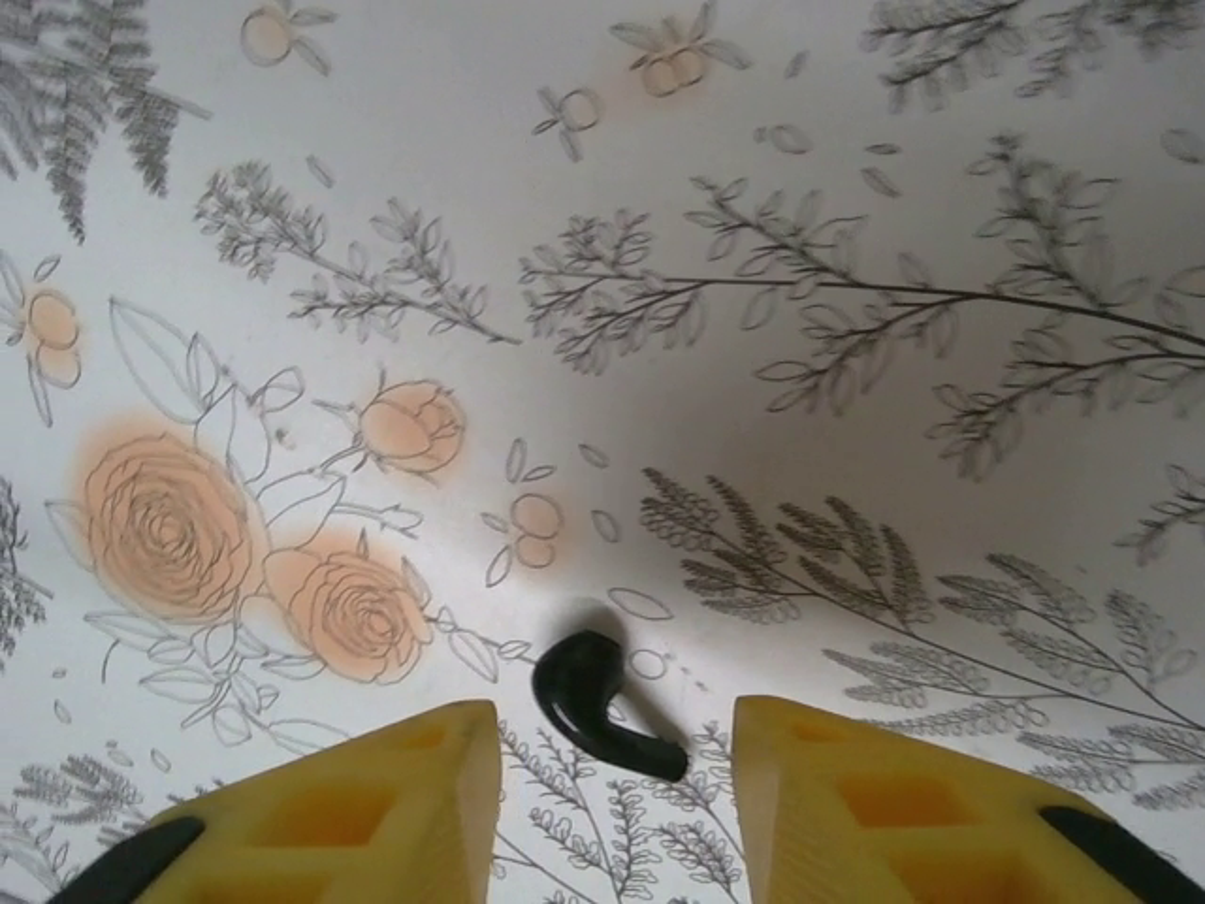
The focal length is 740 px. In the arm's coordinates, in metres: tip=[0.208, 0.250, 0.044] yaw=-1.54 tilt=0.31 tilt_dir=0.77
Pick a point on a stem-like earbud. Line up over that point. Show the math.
Stem-like earbud: at (599, 692)
Where the gripper would land: (656, 619)
Error right in the picture: about -0.009 m
Error up in the picture: about -0.012 m
Picture right, in the arm's axes = (cos(yaw), sin(yaw)) = (cos(-1.54), sin(-1.54)) = (0.031, -1.000)
Picture up, in the arm's axes = (-sin(yaw), cos(yaw)) = (1.000, 0.031)
Move = error right * picture right + error up * picture up = -0.009 * (0.031, -1.000) + (-0.012) * (1.000, 0.031) = (-0.012, 0.009) m
Target = tip + move = (0.208, 0.250) + (-0.012, 0.009) = (0.196, 0.259) m
Length of the move = sqrt((-0.012)^2 + 0.009^2) = 0.015 m
Lined up to begin with (within 0.02 m)? 0.015 < 0.02, so yes
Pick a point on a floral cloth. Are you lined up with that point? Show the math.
Floral cloth: at (850, 228)
Where the gripper would land: (656, 619)
Error right in the picture: about 0.028 m
Error up in the picture: about 0.063 m
Picture right, in the arm's axes = (cos(yaw), sin(yaw)) = (cos(-1.54), sin(-1.54)) = (0.031, -1.000)
Picture up, in the arm's axes = (-sin(yaw), cos(yaw)) = (1.000, 0.031)
Move = error right * picture right + error up * picture up = 0.028 * (0.031, -1.000) + 0.063 * (1.000, 0.031) = (0.064, -0.026) m
Target = tip + move = (0.208, 0.250) + (0.064, -0.026) = (0.272, 0.224) m
Length of the move = sqrt(0.064^2 + (-0.026)^2) = 0.069 m
Lined up (within 0.02 m)? 0.069 >= 0.02, so no
